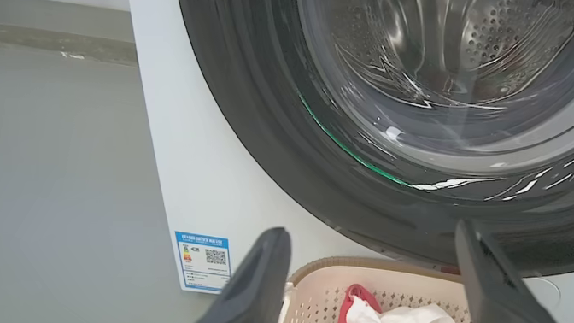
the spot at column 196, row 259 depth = 57.6 cm.
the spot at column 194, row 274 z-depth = 59.5 cm.
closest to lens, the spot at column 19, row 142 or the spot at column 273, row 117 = The spot at column 273, row 117.
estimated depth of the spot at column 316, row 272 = 49.9 cm.
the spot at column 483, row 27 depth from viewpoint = 36.1 cm.
